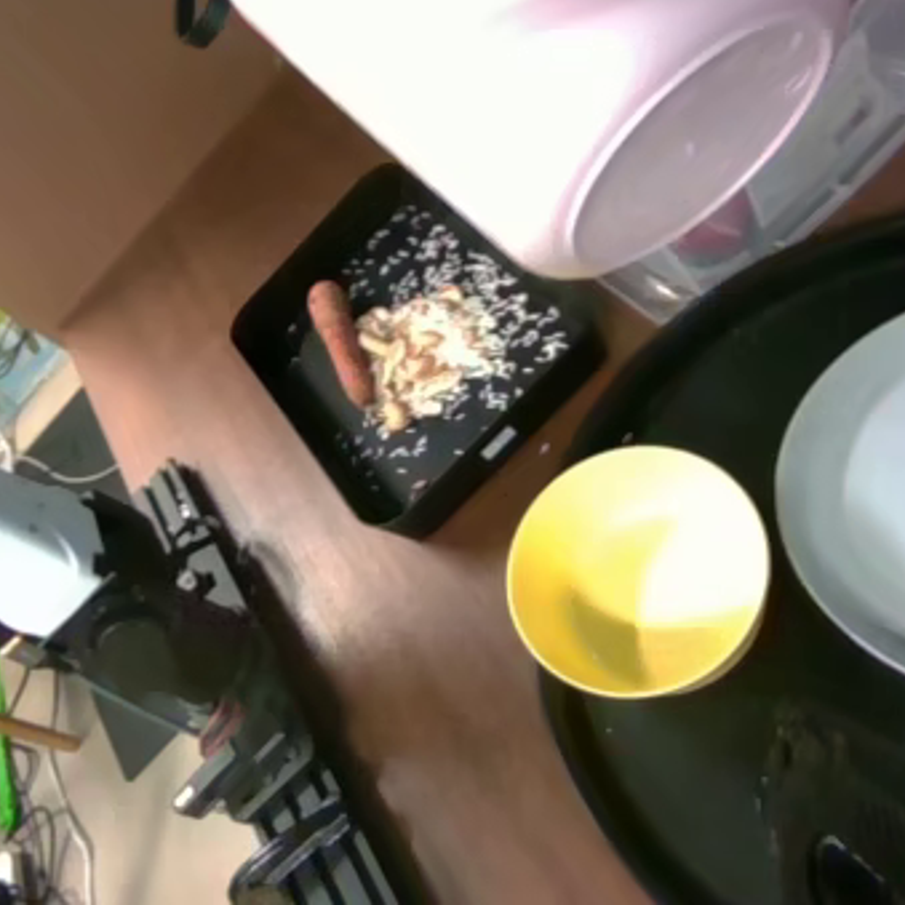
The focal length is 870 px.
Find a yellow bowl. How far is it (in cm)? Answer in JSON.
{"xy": [642, 543], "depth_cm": 44.2}
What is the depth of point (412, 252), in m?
0.66
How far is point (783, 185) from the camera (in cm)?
44.0
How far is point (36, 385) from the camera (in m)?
2.86
